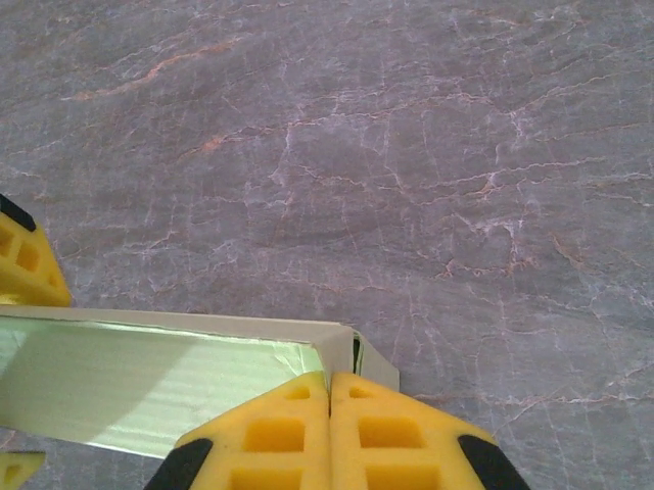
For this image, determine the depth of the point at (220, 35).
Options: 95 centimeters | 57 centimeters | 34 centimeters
34 centimeters
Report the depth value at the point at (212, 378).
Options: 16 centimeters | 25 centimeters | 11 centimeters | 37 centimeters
11 centimeters
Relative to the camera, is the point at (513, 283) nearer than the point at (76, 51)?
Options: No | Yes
Yes
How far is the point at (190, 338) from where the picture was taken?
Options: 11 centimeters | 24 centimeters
11 centimeters
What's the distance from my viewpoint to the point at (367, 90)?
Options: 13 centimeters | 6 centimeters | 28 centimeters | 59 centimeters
28 centimeters
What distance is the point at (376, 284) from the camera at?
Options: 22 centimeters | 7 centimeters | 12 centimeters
22 centimeters
